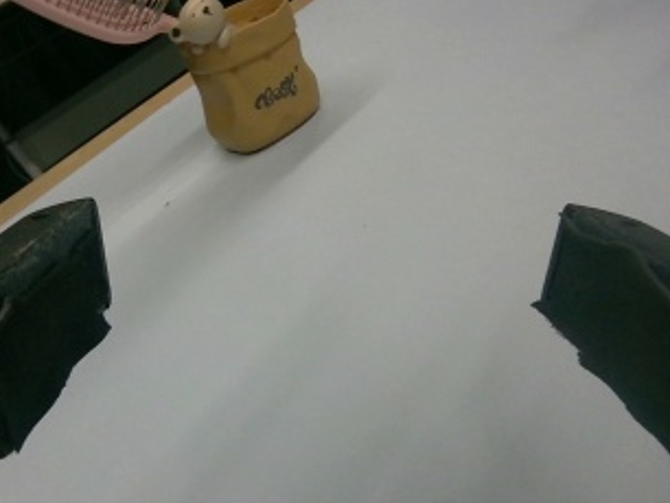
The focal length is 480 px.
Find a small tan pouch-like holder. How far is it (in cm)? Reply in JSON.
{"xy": [257, 84], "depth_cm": 30.0}
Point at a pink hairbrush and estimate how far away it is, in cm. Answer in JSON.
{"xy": [90, 3], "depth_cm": 24.7}
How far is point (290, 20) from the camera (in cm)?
30.0
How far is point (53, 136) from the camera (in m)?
1.603
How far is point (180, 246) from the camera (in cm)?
28.1
